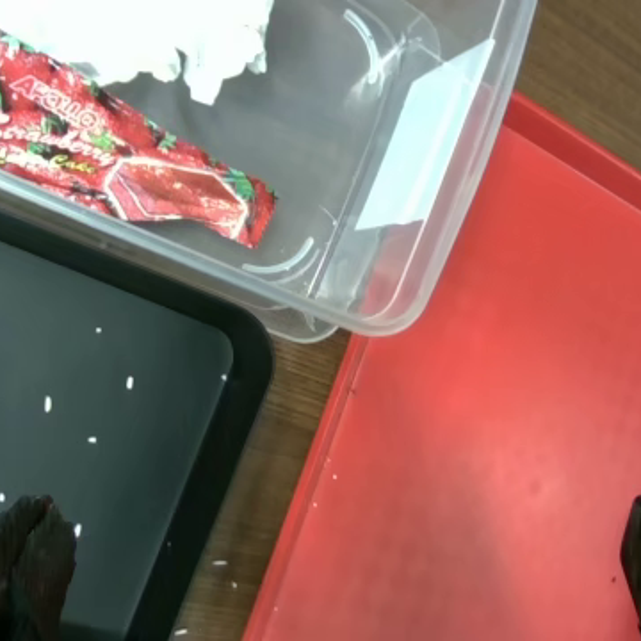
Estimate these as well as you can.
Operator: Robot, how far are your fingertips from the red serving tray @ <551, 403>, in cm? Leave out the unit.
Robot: 28.5
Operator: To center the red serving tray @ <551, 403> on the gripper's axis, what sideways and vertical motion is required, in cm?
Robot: right 12.4 / down 12.7
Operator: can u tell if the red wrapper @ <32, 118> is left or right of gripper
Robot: left
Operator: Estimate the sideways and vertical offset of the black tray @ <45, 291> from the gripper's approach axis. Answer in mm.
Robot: left 130 / down 25
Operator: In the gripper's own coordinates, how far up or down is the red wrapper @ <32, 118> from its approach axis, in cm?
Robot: up 4.4
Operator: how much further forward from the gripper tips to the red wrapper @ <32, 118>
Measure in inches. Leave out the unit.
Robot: 7.0
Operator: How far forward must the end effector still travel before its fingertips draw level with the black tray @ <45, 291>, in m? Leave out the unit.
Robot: 0.158
